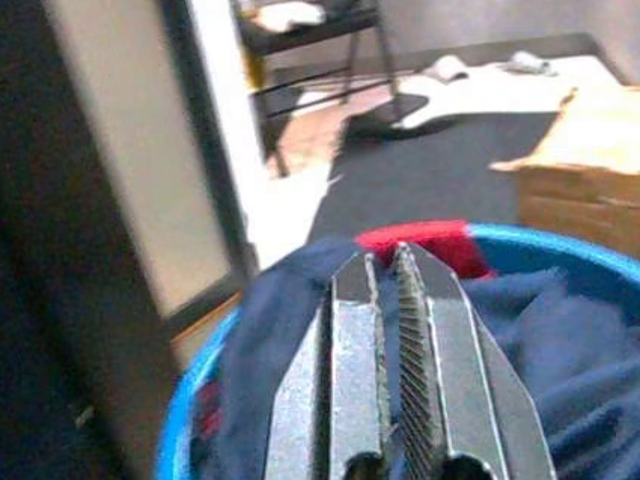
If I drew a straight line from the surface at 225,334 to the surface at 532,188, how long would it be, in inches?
38.6 inches
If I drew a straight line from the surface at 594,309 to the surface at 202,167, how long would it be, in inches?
37.2 inches
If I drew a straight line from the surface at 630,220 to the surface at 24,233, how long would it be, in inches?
43.9 inches
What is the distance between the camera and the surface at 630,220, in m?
1.146 metres
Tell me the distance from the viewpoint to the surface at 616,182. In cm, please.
111.5 centimetres
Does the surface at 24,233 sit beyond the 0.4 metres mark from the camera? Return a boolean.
False
